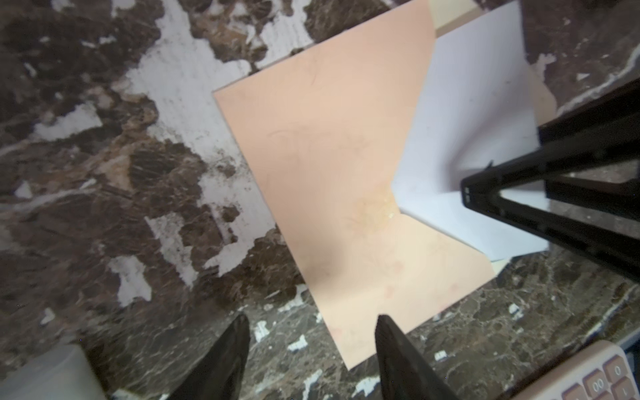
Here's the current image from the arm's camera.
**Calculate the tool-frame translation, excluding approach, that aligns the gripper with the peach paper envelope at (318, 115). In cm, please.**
right 0.5 cm and up 7.2 cm

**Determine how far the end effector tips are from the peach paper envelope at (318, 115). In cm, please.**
9.2 cm

